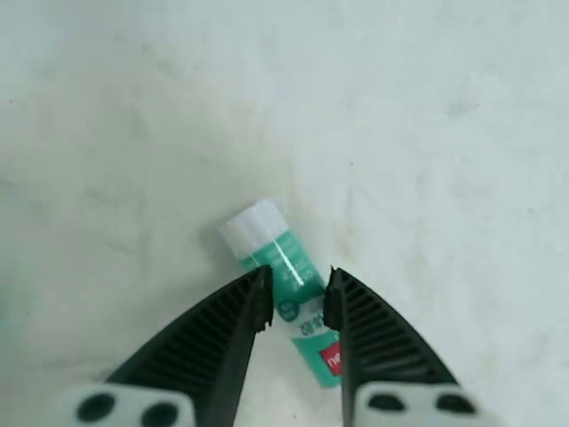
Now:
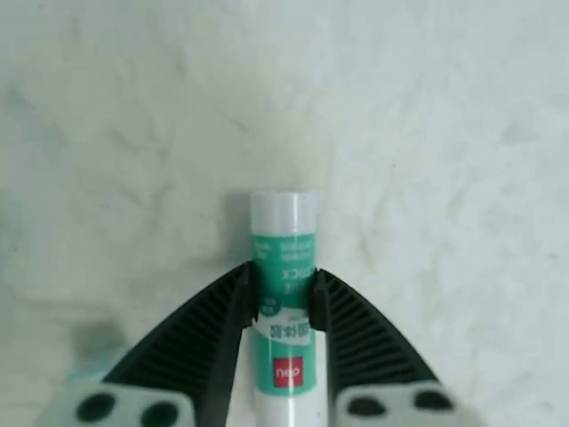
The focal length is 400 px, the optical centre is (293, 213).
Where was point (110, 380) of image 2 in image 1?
on the gripper
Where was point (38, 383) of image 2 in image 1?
out of view
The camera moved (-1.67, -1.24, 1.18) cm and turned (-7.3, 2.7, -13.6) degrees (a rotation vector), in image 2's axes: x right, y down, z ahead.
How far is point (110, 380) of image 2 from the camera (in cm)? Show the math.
Match in image 1: it moves with the camera, so can't triangulate
Depth ≈ 8.8 cm
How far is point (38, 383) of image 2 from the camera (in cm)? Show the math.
Match in image 1: out of view, so can't triangulate
Depth ≈ 15.5 cm
